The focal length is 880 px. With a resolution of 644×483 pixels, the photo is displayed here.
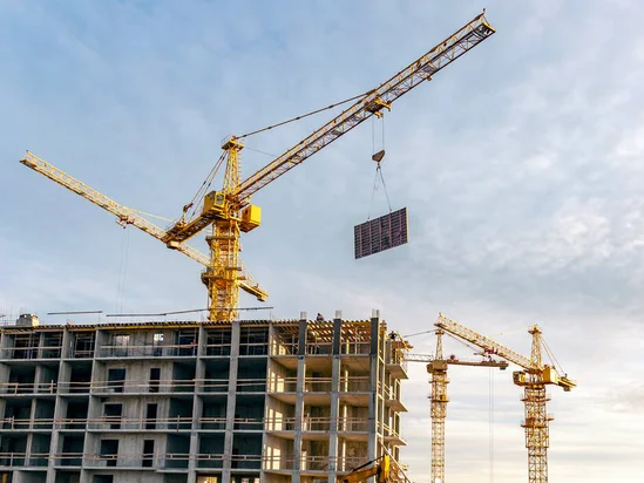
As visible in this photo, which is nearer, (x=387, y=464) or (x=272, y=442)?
(x=387, y=464)

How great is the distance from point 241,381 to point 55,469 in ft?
59.1

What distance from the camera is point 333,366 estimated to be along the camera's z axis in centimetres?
7362

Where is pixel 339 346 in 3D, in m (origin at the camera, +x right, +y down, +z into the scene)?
(1.49, 8.93, 74.37)

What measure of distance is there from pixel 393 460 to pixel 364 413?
4901mm

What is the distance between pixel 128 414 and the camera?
3062 inches

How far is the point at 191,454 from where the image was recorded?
73831 mm

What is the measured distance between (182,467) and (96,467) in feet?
24.4

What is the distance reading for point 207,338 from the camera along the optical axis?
78644 mm

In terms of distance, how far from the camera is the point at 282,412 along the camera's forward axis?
77754 millimetres

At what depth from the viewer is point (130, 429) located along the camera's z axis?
76531mm

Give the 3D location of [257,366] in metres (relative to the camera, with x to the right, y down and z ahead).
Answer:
(-5.70, 11.05, 77.38)

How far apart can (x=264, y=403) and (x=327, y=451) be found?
7622 mm

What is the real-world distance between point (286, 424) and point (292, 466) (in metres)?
4.19

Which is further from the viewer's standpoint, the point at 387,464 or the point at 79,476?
the point at 79,476

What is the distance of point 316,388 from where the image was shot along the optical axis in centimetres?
7894

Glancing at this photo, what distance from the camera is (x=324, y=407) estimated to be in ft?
258

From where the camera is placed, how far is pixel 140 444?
76.3 metres

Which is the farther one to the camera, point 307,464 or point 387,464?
point 307,464

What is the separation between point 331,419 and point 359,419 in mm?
7298

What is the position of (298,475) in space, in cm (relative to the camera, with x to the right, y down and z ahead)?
(-192, 1915, 7163)
